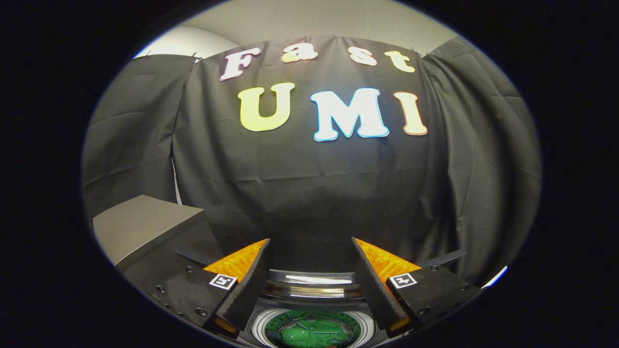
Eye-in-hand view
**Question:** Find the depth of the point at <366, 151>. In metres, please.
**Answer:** around 0.700 metres

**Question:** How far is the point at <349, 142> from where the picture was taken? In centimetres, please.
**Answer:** around 70.3 centimetres

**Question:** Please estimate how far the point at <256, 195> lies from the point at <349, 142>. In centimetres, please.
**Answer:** around 54.6 centimetres

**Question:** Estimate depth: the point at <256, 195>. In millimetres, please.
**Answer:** around 770 millimetres

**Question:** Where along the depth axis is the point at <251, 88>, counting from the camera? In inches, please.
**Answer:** around 27.8 inches

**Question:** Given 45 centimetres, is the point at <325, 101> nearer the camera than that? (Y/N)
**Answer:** N

